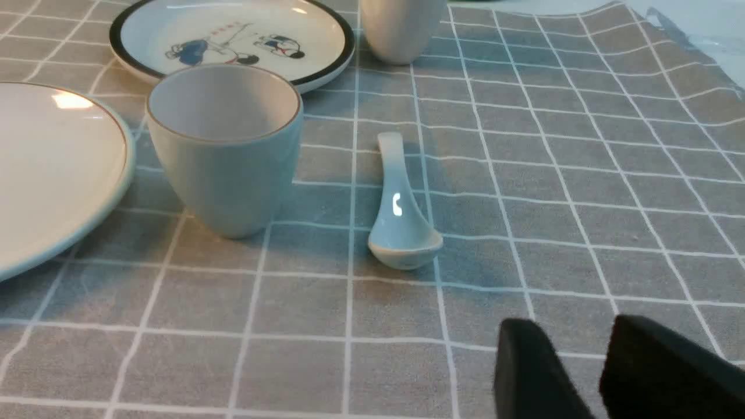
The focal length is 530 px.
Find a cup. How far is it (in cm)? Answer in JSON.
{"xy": [223, 145], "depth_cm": 23.7}
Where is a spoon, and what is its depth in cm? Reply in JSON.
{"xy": [398, 215], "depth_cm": 31.6}
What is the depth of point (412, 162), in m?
0.37
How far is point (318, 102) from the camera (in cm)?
41.1
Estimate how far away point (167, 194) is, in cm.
31.8
